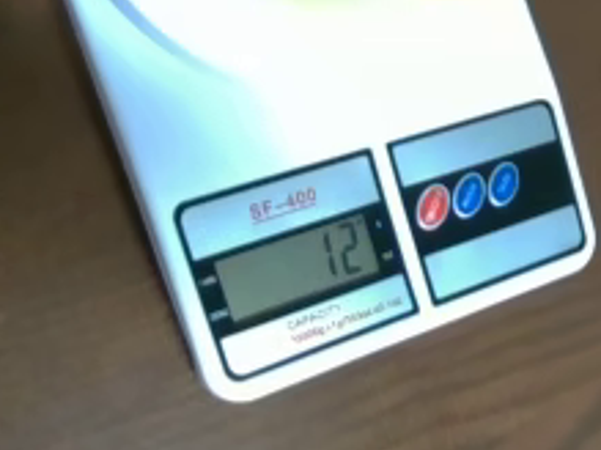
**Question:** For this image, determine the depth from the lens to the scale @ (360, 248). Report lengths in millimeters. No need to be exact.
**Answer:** 285

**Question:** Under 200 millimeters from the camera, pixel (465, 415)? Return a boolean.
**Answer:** False

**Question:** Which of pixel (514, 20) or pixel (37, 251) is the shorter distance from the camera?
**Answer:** pixel (37, 251)

